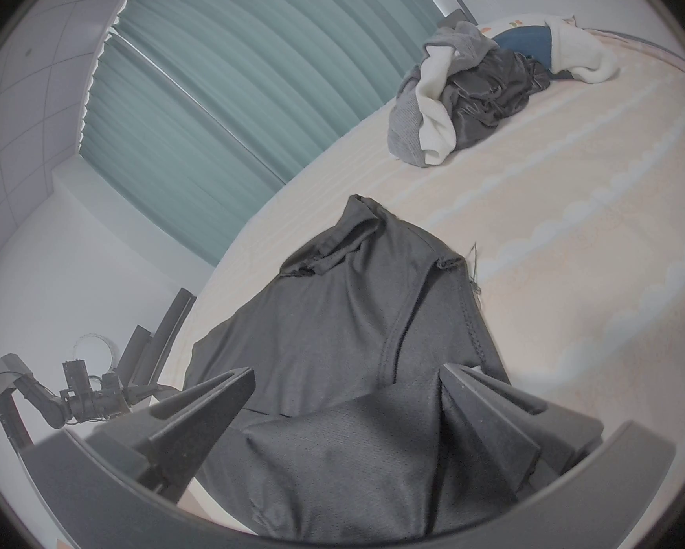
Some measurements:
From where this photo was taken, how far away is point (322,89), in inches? 42.0 inches
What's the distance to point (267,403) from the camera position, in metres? 0.175 metres
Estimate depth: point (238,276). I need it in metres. 0.580 metres
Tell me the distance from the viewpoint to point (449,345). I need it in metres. 0.110 metres
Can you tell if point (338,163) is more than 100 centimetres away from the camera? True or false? False
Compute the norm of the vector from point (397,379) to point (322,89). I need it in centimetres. 161.5 centimetres
